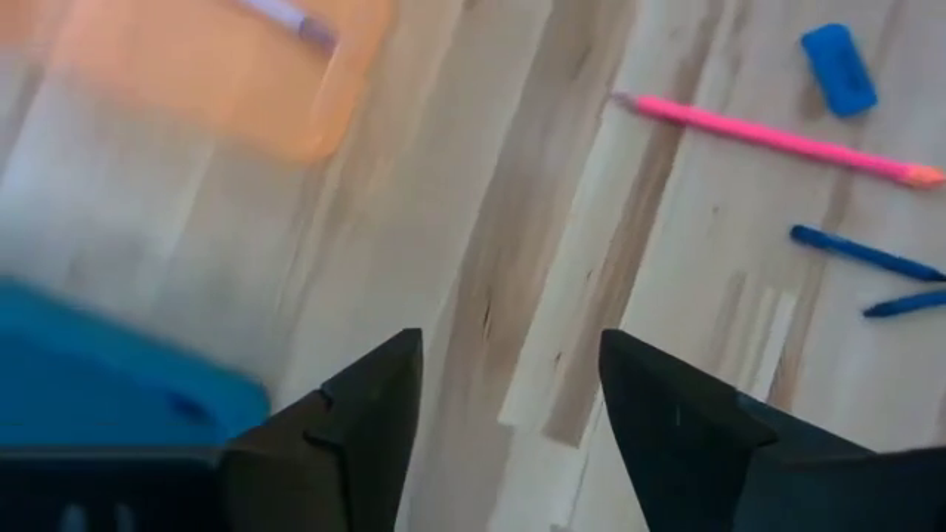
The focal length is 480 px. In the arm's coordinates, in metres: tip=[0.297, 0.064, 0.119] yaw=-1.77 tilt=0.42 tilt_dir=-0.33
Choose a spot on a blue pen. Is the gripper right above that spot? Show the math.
Blue pen: at (806, 235)
Where the gripper would land: (482, 326)
Error right in the image ≈ 0.173 m
Error up in the image ≈ 0.046 m
Image right, in the arm's axes = (cos(yaw), sin(yaw)) = (cos(-1.77), sin(-1.77)) = (-0.198, -0.980)
Image up, in the arm's axes = (-sin(yaw), cos(yaw)) = (0.980, -0.198)
Move = error right × image right + error up × image up = 0.173 × (-0.198, -0.980) + 0.046 × (0.980, -0.198) = (0.011, -0.179) m
Goal = tip + move = (0.297, 0.064) + (0.011, -0.179) = (0.308, -0.115) m
Distance to move = √(0.011² + (-0.179)²) = 0.179 m
Lined up (within 0.02 m)? 0.179 ≥ 0.02, so no
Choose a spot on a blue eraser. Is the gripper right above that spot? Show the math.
Blue eraser: at (838, 67)
Where the gripper would land: (482, 326)
Error right in the image ≈ 0.194 m
Error up in the image ≈ 0.138 m
Image right, in the arm's axes = (cos(yaw), sin(yaw)) = (cos(-1.77), sin(-1.77)) = (-0.198, -0.980)
Image up, in the arm's axes = (-sin(yaw), cos(yaw)) = (0.980, -0.198)
Move = error right × image right + error up × image up = 0.194 × (-0.198, -0.980) + 0.138 × (0.980, -0.198) = (0.097, -0.217) m
Goal = tip + move = (0.297, 0.064) + (0.097, -0.217) = (0.394, -0.153) m
Distance to move = √(0.097² + (-0.217)²) = 0.238 m
Lined up (within 0.02 m)? 0.238 ≥ 0.02, so no
